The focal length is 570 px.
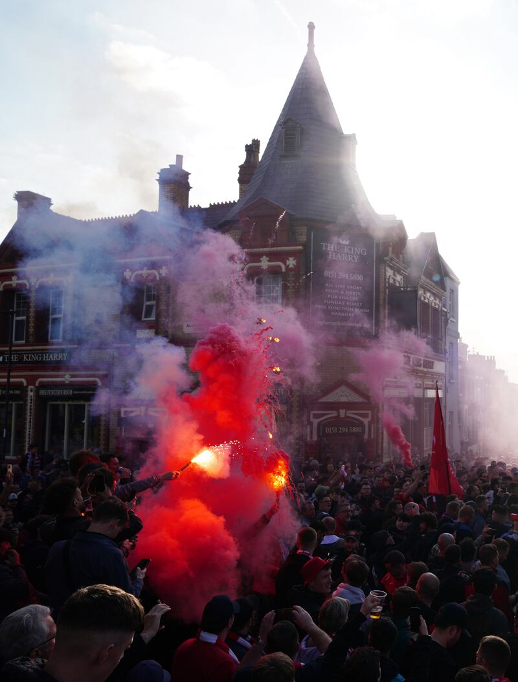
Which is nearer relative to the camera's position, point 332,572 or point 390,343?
point 332,572

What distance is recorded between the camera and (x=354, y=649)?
10.9 feet

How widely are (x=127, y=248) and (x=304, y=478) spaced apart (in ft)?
42.4

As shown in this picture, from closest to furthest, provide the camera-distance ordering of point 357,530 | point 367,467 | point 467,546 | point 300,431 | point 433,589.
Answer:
point 433,589 → point 467,546 → point 357,530 → point 367,467 → point 300,431

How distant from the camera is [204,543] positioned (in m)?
5.95

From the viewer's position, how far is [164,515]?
6.40 m

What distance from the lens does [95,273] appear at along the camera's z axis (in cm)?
2228

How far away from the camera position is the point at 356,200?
21.0 meters

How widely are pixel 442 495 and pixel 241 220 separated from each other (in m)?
12.5

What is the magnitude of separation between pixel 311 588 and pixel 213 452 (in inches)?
119

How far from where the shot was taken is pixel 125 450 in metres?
21.2

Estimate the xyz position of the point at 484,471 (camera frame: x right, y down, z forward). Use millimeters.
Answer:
(5630, 3255, 14305)

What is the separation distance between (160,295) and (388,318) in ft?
27.9

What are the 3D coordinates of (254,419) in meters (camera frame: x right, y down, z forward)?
(-0.07, 1.18, 8.57)

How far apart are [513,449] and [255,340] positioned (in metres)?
36.1

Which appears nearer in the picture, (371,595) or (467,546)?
(371,595)

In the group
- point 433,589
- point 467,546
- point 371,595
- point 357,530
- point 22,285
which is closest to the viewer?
point 371,595

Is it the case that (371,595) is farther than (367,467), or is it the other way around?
(367,467)

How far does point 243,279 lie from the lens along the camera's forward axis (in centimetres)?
1933

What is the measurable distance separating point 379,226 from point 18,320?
15.6 meters

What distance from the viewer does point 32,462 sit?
1656 cm

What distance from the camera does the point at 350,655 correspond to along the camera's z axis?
3229 millimetres

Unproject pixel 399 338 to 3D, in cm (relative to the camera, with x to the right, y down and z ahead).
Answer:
(524, -8, 2144)
